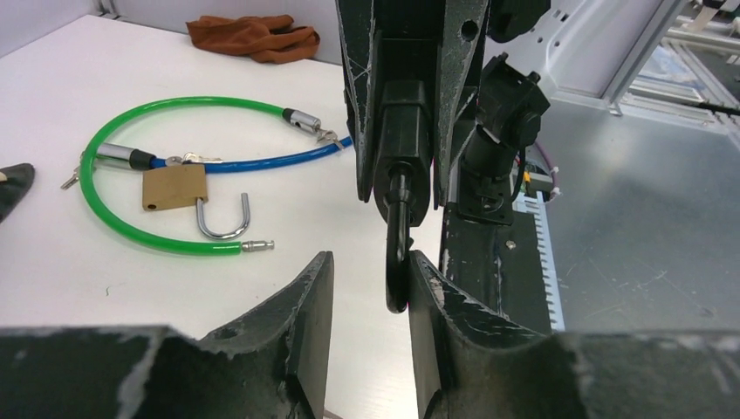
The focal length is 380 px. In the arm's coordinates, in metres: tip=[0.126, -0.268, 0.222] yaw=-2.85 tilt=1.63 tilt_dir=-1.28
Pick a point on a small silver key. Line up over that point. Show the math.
Small silver key: at (72, 181)
Going straight down, the gripper lands at: (351, 413)
Offset right in the picture ≈ -0.329 m
Offset up in the picture ≈ 0.234 m
Picture right, in the arm's axes = (cos(yaw), sin(yaw)) = (cos(-2.85), sin(-2.85)) = (-0.958, -0.287)
Picture up, in the arm's axes = (-sin(yaw), cos(yaw)) = (0.287, -0.958)
Move = offset right × picture right + offset up × picture up = -0.329 × (-0.958, -0.287) + 0.234 × (0.287, -0.958) = (0.382, -0.130) m
Goal = tip + move = (0.126, -0.268) + (0.382, -0.130) = (0.508, -0.398) m
Length of the move = √(0.382² + (-0.130)²) = 0.404 m
Lined up before the move (within 0.02 m)? 0.404 ≥ 0.02, so no
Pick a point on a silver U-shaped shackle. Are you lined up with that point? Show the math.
Silver U-shaped shackle: at (216, 236)
Going straight down, the gripper lands at: (351, 413)
Offset right in the picture ≈ -0.148 m
Offset up in the picture ≈ 0.168 m
Picture right, in the arm's axes = (cos(yaw), sin(yaw)) = (cos(-2.85), sin(-2.85)) = (-0.958, -0.287)
Picture up, in the arm's axes = (-sin(yaw), cos(yaw)) = (0.287, -0.958)
Move = offset right × picture right + offset up × picture up = -0.148 × (-0.958, -0.287) + 0.168 × (0.287, -0.958) = (0.190, -0.118) m
Goal = tip + move = (0.126, -0.268) + (0.190, -0.118) = (0.316, -0.386) m
Length of the move = √(0.190² + (-0.118)²) = 0.224 m
Lined up (within 0.02 m)? 0.224 ≥ 0.02, so no
